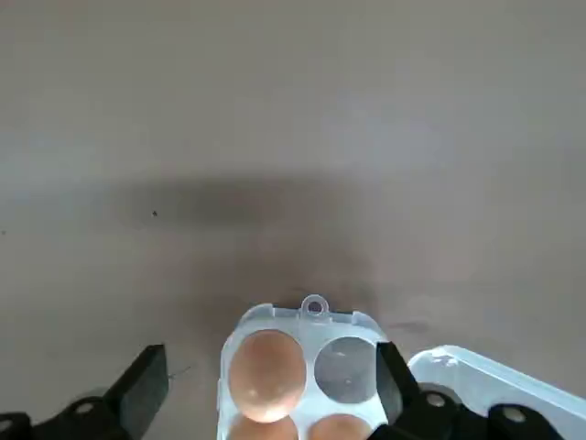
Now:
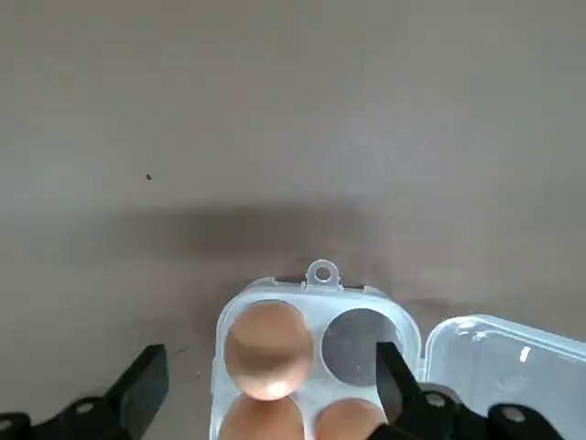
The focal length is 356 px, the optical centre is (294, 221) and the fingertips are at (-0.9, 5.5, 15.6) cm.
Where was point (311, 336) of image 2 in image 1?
[305, 362]
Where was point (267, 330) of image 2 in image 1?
[266, 357]
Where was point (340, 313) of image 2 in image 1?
[330, 341]
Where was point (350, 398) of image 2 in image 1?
[339, 414]
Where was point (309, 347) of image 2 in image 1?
[302, 372]
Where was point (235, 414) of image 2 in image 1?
[239, 428]
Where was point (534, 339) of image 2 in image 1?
[496, 372]
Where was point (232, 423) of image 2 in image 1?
[235, 435]
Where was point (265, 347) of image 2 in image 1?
[264, 373]
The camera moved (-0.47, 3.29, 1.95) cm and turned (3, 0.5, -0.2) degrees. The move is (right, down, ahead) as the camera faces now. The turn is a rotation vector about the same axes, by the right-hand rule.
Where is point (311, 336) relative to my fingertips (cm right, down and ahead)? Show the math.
Same point in image 1: (305, 362)
Lens distortion: small
With the camera's turn undone = (305, 362) rotated by (-3, -0.5, 0.2) degrees = (302, 384)
Parallax in y = 384 - 336 = 48 px
Pixels from centre = 384 - 221 = 163 px
Depth = (focal length × move down - pixels from centre × move ahead) / parallax = (356 × 3.29 - 163 × 1.95) / 48 = (1171.24 - 317.85) / 48 = 853.39 / 48 = 17.8 cm
Right of the camera = (x - centre x) × depth / focal length = (311 - 294) × 17.8 / 356 = 0.9 cm
Down from the camera = (y - centre y) × depth / focal length = (336 - 221) × 17.8 / 356 = 5.8 cm
Offset = (right, down, depth) - fingertips = (0.9, 5.8, 17.8) - (-0.9, 5.5, 15.6) = (1.8, 0.3, 2.2) cm
Would the fingertips close on that exact spot? no
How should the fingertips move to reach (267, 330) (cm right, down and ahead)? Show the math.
Same point in image 1: (266, 357)
Lens distortion: small
With the camera's turn undone = (266, 357) rotated by (-3, -0.5, 0.2) degrees = (262, 379)
Parallax in y = 379 - 330 = 49 px
Pixels from centre = 379 - 221 = 158 px
Depth = (focal length × move down - pixels from centre × move ahead) / parallax = (356 × 3.29 - 158 × 1.95) / 49 = (1171.24 - 308.1) / 49 = 863.14 / 49 = 17.6 cm
Right of the camera = (x - centre x) × depth / focal length = (267 - 294) × 17.6 / 356 = -1.3 cm
Down from the camera = (y - centre y) × depth / focal length = (330 - 221) × 17.6 / 356 = 5.4 cm
Offset = (right, down, depth) - fingertips = (-1.3, 5.4, 17.6) - (-0.9, 5.5, 15.6) = (-0.4, -0.1, 2.0) cm
Would the fingertips close on that exact spot? no
